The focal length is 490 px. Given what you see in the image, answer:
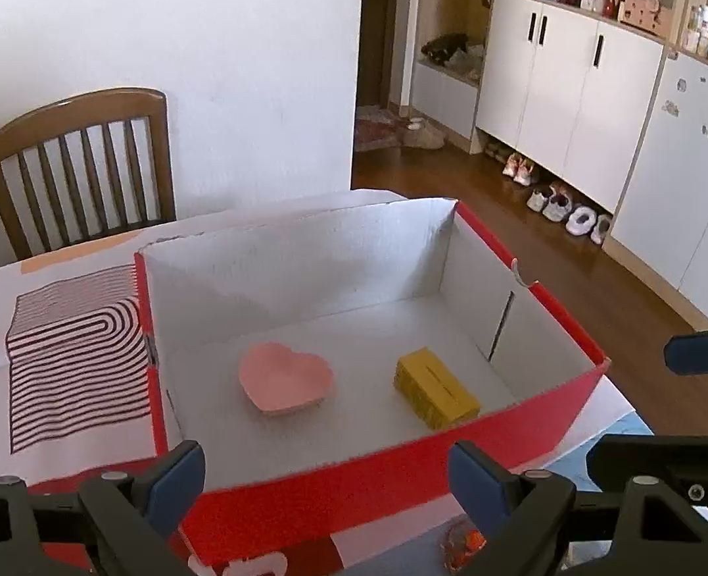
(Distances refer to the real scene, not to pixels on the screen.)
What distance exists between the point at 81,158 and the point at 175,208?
0.300 metres

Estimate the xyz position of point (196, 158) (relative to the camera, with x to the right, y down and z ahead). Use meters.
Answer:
(-0.397, -0.336, 1.190)

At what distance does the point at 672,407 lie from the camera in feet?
4.484

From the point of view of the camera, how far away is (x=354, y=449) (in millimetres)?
345

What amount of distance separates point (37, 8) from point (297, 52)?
64.6 cm

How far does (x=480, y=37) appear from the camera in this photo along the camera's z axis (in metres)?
2.631

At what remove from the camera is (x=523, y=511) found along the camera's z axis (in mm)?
80

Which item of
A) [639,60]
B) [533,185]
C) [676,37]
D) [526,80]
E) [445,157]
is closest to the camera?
[676,37]

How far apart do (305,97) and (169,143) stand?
0.372 metres

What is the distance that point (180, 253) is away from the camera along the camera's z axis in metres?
0.358

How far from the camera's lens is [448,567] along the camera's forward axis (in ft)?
0.912

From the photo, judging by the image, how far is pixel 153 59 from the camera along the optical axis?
98.3 centimetres

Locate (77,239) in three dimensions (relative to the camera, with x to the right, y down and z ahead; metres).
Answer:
(-0.688, -0.134, 1.093)

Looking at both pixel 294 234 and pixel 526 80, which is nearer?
pixel 294 234

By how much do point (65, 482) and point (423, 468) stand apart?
0.826 ft

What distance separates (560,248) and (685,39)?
3.556 ft

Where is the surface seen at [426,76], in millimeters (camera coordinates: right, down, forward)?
(453, -1298, 2802)

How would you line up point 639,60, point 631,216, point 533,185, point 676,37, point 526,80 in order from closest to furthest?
point 676,37, point 639,60, point 631,216, point 526,80, point 533,185

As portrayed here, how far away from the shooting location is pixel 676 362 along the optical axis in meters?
0.180

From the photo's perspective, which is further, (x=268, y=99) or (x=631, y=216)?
(x=631, y=216)

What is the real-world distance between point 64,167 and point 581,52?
1.996 meters

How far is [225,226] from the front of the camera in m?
0.564

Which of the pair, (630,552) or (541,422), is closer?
(630,552)
